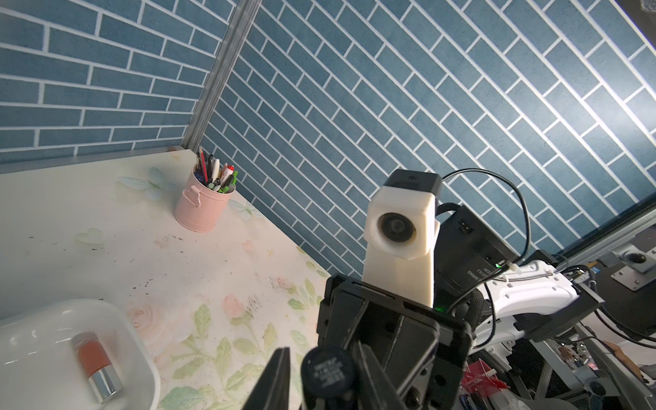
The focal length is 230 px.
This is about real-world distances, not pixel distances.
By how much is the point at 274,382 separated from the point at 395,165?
0.629 meters

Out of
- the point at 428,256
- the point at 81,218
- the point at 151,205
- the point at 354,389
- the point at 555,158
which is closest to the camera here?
the point at 354,389

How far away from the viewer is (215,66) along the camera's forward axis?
2.082ft

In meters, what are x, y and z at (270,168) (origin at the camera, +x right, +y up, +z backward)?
(-0.157, 0.149, -0.721)

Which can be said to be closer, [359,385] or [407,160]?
[359,385]

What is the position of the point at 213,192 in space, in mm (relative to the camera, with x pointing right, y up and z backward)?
(-218, 50, -466)

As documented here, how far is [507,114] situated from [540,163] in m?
0.139

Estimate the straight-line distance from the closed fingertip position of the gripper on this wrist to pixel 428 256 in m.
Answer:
0.075

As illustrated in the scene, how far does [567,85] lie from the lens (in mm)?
491

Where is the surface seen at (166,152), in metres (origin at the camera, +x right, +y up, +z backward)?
(-0.422, 0.173, -0.631)

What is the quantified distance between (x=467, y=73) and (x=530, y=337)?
1.683ft

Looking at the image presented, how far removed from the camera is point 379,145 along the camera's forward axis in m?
0.624

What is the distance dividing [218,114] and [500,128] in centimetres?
76.3

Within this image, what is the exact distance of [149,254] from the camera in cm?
41.7

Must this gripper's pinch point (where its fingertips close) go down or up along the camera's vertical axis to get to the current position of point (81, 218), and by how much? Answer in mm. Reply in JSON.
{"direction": "up", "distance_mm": 54}

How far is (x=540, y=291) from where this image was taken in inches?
11.95

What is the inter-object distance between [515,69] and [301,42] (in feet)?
1.631

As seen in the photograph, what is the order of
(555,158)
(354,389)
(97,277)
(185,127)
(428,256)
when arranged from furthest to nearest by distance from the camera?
(185,127) > (555,158) > (97,277) > (428,256) > (354,389)

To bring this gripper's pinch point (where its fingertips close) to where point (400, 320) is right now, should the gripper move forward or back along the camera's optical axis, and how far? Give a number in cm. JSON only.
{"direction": "forward", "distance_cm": 4.1}

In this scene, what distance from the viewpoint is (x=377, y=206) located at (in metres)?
0.127

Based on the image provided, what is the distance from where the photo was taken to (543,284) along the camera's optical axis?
30.8 cm

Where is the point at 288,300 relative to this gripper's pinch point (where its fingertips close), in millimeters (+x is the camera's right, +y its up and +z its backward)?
(-78, -133, -459)

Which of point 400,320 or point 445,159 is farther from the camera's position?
point 445,159

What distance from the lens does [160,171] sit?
1.854 ft

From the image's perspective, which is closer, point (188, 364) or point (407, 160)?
point (188, 364)

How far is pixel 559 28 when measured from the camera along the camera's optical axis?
0.466 metres

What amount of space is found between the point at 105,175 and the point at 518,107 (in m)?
0.901
